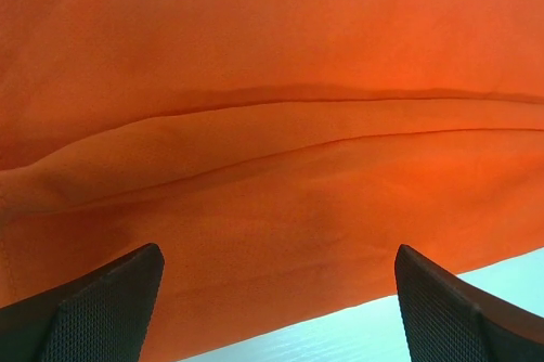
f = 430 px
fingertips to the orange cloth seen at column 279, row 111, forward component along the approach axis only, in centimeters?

6.3

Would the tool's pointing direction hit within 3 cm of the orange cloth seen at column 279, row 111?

Yes.

